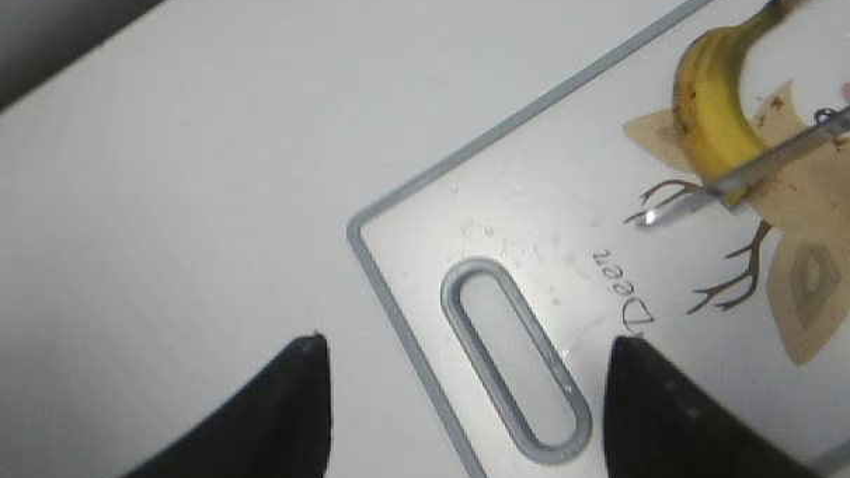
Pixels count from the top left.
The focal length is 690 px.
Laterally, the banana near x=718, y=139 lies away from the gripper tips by 0.119 m right.
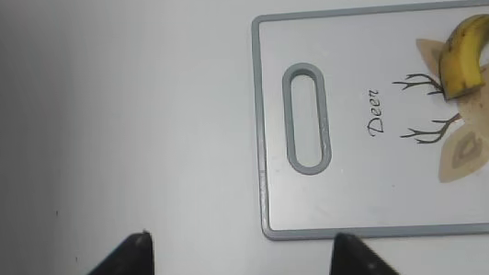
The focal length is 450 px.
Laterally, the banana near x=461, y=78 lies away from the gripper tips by 0.197 m right.
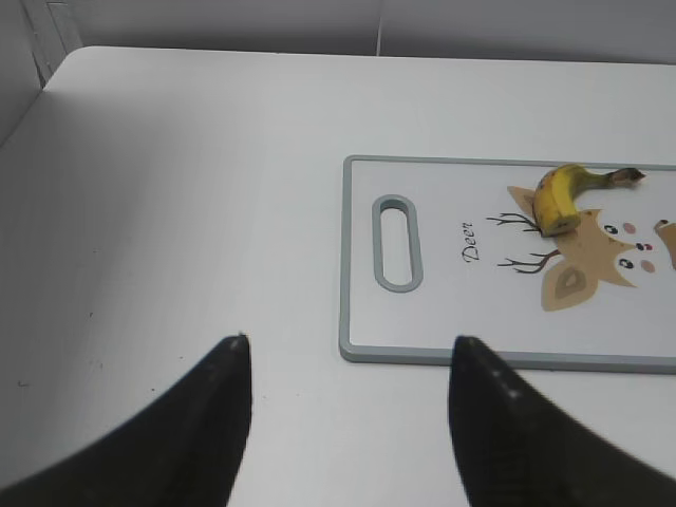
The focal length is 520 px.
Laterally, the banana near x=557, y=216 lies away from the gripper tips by 0.179 m right.
